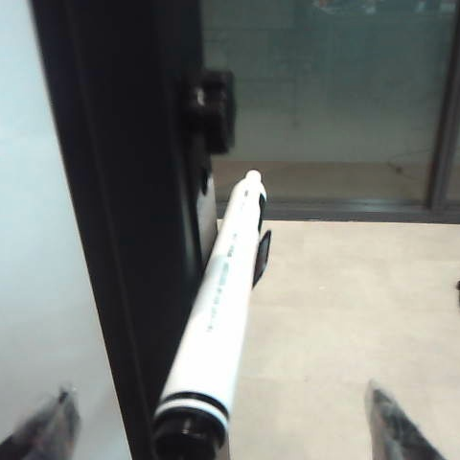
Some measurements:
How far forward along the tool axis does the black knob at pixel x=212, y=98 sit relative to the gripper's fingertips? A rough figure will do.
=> 48 mm
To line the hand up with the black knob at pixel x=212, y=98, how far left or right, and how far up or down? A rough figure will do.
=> left 5 mm, then up 52 mm
